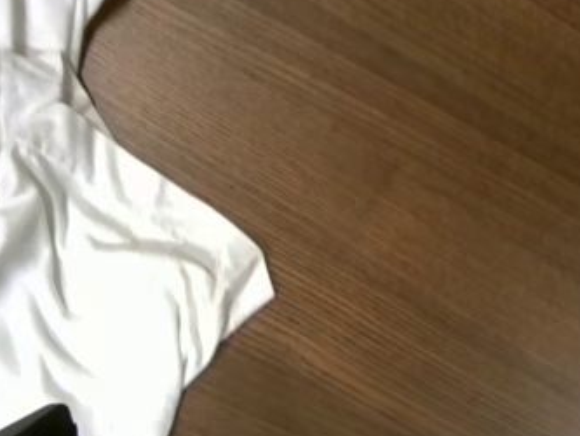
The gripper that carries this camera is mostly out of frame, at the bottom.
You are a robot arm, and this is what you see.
Prompt: Teleop check — nudging the hand 20 cm forward, would it still be short of the large white shirt at x=25, y=281? True or false?
Response: False.

Prompt: Do we move right or left to line up with the large white shirt at x=25, y=281?
Response: Left.

